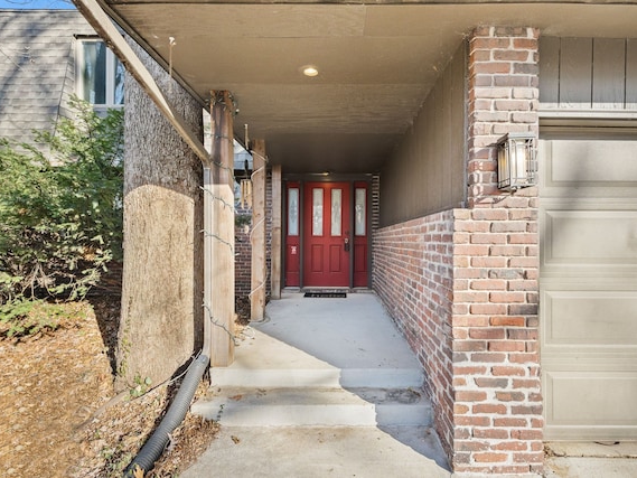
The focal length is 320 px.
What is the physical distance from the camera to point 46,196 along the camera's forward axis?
142 inches

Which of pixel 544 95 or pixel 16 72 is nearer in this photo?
pixel 544 95

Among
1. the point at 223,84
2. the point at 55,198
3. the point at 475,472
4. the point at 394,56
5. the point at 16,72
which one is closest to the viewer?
the point at 475,472

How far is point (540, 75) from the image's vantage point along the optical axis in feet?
6.23

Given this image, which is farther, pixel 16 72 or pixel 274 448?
pixel 16 72

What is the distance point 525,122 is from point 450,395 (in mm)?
1662

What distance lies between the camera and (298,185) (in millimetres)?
6232

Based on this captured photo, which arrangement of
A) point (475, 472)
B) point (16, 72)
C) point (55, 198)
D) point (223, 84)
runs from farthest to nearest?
point (16, 72) → point (55, 198) → point (223, 84) → point (475, 472)

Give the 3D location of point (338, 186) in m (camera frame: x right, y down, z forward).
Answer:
(0.41, -1.03, 6.24)

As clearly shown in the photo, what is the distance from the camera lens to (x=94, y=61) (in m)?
6.22

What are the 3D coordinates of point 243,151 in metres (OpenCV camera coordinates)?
(-1.37, -1.61, 5.90)

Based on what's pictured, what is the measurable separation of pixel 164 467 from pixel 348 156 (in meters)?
4.20

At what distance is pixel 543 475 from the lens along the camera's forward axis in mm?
1750

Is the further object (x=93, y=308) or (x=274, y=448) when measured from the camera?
(x=93, y=308)

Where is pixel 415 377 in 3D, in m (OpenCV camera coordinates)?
(0.76, 1.08, 2.45)

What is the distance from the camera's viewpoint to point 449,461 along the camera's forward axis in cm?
184

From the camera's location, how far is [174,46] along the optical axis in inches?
80.2

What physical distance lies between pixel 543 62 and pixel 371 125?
5.94ft

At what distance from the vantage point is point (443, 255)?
79.8 inches

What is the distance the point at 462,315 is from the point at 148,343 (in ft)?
8.13

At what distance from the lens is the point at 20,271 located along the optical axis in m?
3.77

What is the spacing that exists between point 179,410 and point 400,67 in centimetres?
285

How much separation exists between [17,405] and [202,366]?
1.53 meters
